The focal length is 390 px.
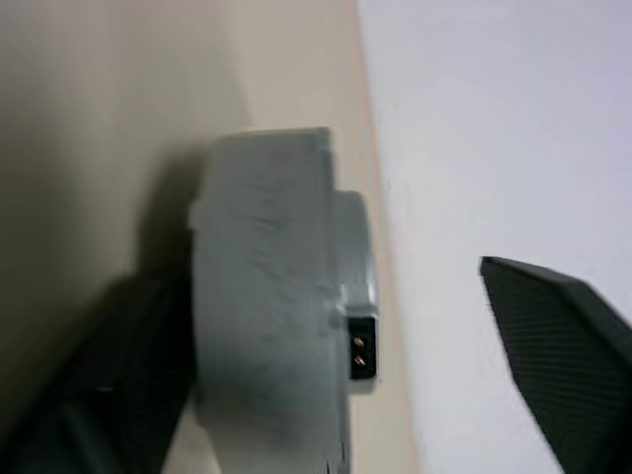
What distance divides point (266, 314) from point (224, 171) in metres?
0.03

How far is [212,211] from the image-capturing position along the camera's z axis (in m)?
0.07

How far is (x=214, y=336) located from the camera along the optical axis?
0.07 m

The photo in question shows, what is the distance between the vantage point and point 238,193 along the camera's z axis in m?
0.08

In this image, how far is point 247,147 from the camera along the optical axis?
0.08 metres

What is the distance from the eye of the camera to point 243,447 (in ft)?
0.24

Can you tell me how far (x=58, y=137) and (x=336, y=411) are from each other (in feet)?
0.26

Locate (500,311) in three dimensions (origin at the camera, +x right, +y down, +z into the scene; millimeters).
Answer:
(45, 18, 94)

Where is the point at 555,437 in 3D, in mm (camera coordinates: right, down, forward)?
(47, 39, 74)

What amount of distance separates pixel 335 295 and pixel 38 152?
0.07 metres

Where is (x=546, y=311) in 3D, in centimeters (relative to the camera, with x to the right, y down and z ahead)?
(4.5, 1.4, 7.4)

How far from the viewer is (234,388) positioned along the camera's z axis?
0.226 feet

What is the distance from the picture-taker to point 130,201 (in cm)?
9.4

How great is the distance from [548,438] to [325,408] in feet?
0.15

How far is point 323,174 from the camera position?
0.258ft

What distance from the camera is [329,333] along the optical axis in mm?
66

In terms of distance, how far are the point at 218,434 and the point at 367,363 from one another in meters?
0.03

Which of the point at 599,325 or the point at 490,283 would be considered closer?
the point at 599,325

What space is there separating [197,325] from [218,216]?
20 millimetres

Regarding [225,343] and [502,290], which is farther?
[502,290]

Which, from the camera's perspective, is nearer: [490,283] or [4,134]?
[4,134]
